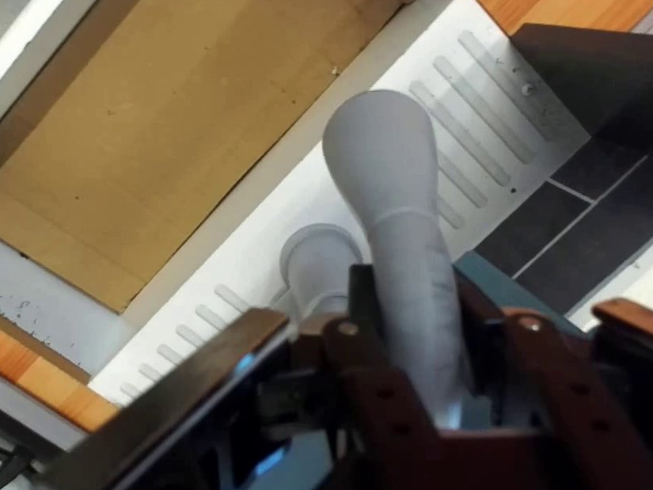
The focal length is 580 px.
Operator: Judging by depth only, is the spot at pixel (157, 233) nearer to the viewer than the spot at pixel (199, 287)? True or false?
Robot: false
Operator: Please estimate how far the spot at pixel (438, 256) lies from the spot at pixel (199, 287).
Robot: 22.0 centimeters
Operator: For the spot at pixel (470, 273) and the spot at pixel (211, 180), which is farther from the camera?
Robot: the spot at pixel (211, 180)
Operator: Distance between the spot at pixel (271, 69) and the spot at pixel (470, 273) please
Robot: 21.1 centimeters
